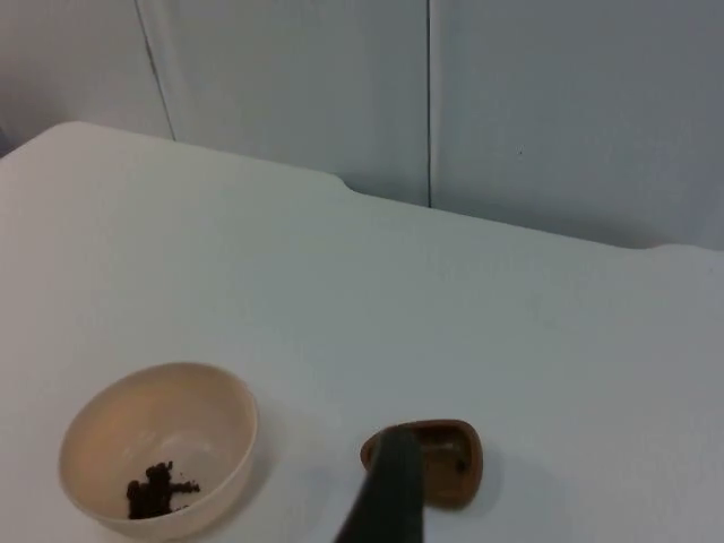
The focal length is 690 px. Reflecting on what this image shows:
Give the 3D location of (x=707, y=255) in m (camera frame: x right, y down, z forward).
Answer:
(0.368, -0.039, 0.740)

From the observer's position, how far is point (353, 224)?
83.1cm

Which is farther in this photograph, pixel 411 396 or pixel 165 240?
pixel 165 240

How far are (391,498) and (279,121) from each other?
85.0cm

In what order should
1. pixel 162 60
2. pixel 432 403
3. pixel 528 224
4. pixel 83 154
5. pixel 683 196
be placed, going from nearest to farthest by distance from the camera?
pixel 432 403 → pixel 683 196 → pixel 528 224 → pixel 162 60 → pixel 83 154

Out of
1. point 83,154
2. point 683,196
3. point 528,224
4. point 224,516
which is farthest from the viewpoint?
point 83,154

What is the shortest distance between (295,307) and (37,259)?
331 mm

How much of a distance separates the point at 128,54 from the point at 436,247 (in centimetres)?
50.6

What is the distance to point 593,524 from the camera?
510mm

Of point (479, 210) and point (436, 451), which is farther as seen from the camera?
point (479, 210)

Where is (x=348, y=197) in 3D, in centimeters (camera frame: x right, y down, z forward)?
(-1.5, -12.0, 87.8)

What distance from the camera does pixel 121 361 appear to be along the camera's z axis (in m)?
0.678

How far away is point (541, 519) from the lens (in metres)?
0.515

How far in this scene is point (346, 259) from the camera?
0.777 metres

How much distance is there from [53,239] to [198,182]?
0.195 metres

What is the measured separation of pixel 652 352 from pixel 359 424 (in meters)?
0.278

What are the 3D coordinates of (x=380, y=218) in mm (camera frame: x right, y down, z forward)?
(24, -88, 835)

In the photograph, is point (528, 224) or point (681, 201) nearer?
point (681, 201)

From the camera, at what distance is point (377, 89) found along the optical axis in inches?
31.51

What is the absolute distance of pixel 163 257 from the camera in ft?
2.642

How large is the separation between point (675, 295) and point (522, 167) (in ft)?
0.703

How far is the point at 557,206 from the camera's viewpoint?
0.795 meters

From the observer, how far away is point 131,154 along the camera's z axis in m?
1.005
